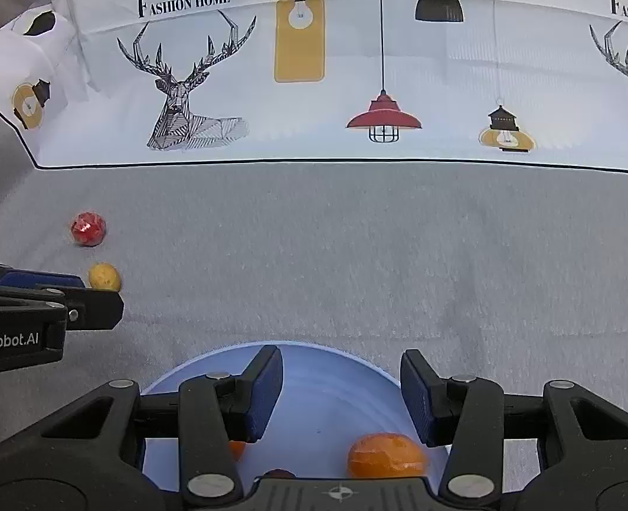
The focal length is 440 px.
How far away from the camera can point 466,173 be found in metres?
0.403

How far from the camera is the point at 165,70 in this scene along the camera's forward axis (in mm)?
522

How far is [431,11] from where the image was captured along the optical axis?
448mm

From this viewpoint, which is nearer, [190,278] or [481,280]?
[481,280]

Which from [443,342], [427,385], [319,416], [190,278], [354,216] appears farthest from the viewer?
[354,216]

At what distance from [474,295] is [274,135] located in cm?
28.2

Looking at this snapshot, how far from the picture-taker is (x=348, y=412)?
9.68 inches

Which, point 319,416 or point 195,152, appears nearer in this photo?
point 319,416

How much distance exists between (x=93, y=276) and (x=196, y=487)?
12.36 inches

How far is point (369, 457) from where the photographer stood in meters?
0.203

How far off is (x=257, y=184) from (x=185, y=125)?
15.5 cm

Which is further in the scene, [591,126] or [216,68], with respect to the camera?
[216,68]

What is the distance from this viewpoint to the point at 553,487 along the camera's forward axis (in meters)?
0.051

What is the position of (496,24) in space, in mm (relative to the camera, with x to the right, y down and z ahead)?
(211, -274, 439)

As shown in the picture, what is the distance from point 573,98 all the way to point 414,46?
0.204 m

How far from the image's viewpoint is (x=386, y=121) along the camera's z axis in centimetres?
46.5

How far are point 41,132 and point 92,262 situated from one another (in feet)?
0.819

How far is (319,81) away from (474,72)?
181 mm

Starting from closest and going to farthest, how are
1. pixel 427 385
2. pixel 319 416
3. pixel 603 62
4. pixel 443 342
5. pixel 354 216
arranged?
pixel 427 385 < pixel 319 416 < pixel 443 342 < pixel 354 216 < pixel 603 62

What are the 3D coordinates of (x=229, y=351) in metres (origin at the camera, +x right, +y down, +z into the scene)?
(-0.051, 0.058, 0.261)

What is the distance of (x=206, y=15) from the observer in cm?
49.3

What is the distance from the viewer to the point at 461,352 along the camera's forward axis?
0.894ft

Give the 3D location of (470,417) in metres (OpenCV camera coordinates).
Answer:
(0.030, 0.031, 0.077)
